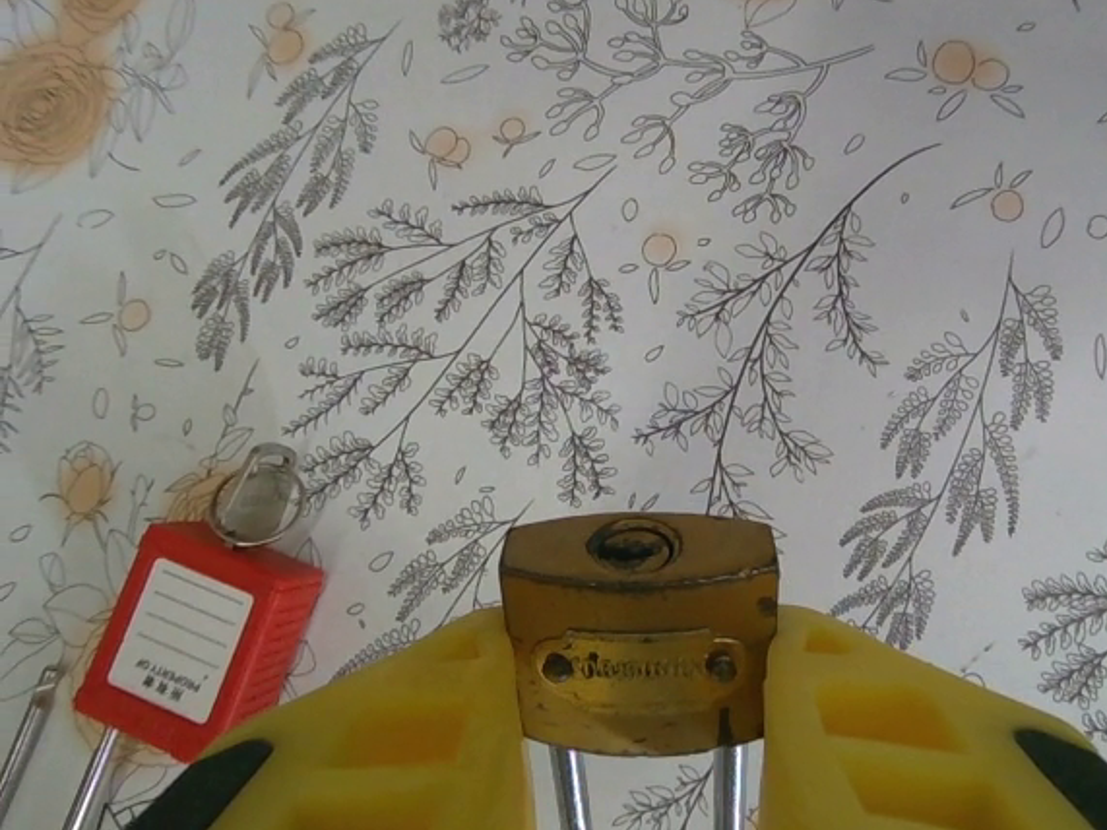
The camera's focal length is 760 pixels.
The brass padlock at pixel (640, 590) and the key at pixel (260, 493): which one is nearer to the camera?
brass padlock
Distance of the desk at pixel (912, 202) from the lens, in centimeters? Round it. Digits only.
19
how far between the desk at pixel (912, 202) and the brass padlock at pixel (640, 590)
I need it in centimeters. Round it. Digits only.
15
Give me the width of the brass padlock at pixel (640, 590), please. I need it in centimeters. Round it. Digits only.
3
